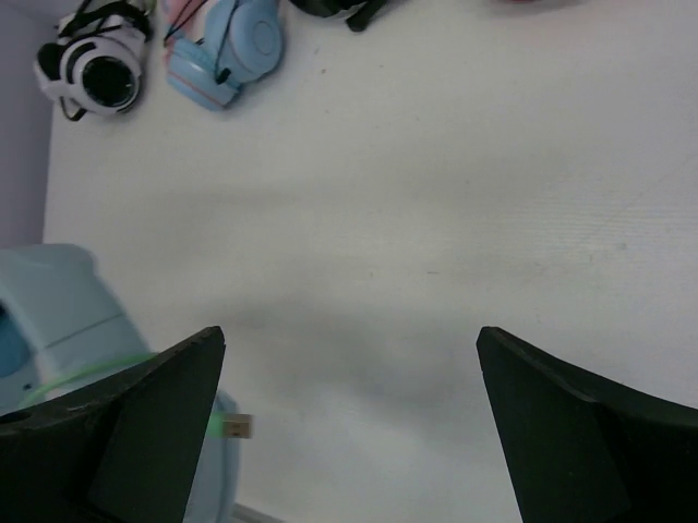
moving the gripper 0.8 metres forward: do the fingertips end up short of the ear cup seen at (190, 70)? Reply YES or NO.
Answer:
NO
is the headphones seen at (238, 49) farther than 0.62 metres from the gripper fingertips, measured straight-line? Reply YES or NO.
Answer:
NO
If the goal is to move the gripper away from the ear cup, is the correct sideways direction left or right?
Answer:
right
